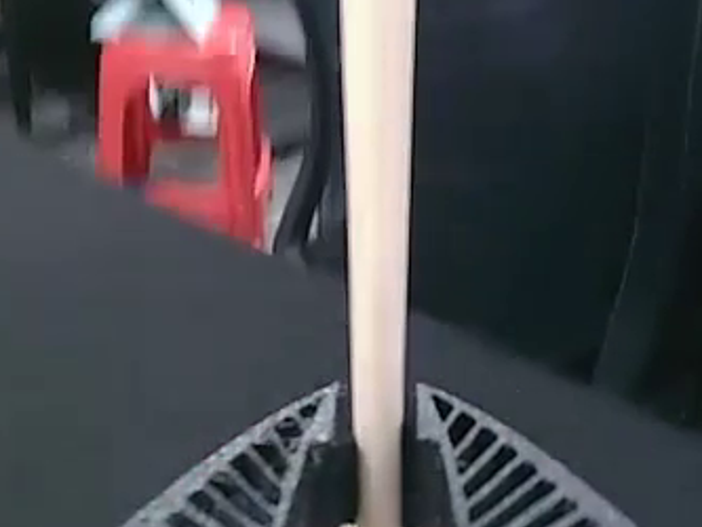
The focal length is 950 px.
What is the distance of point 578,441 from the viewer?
401mm

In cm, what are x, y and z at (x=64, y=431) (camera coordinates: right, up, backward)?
(-11.6, -6.8, -40.5)

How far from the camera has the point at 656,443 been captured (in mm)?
399

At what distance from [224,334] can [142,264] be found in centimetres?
7.4

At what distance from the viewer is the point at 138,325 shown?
0.464 metres

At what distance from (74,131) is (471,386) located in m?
1.815

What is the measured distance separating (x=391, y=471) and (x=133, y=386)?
317 millimetres

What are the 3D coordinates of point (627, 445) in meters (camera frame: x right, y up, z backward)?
(0.117, -0.078, -0.400)

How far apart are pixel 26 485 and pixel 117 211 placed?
20.0 centimetres

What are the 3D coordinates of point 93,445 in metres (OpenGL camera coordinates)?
(-0.103, -0.073, -0.399)

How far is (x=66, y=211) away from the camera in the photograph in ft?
1.786

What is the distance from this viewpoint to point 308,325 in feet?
1.533

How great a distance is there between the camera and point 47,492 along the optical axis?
37.8 cm

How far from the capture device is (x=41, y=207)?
54.8 cm

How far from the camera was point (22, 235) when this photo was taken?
1.724 feet

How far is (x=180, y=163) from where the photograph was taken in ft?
5.686

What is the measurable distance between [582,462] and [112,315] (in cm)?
23.0
